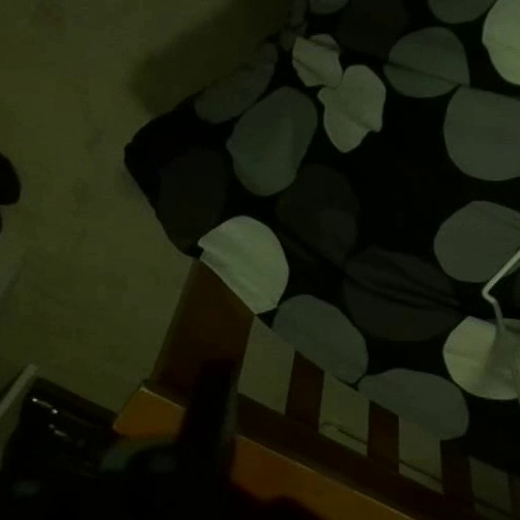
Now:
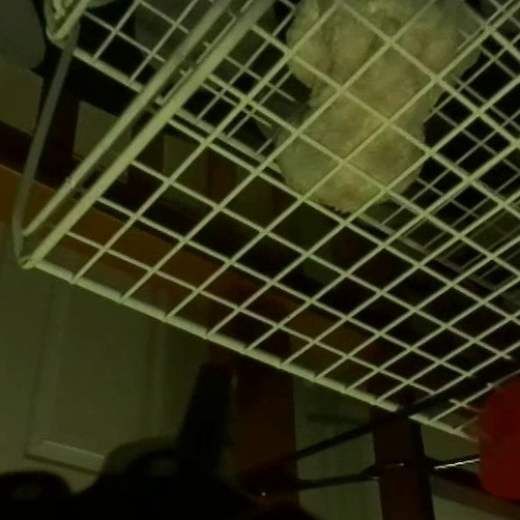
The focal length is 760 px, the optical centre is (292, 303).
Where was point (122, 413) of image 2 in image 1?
out of view
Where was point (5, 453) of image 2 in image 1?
out of view
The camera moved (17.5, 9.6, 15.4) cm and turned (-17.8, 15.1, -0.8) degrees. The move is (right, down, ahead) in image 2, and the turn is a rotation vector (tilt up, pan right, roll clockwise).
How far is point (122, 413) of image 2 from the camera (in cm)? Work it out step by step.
Same point in image 1: out of view, so can't triangulate
Depth by eye ≈ 160.7 cm
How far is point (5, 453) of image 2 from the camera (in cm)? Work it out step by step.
Same point in image 1: out of view, so can't triangulate
Depth by eye ≈ 142.6 cm
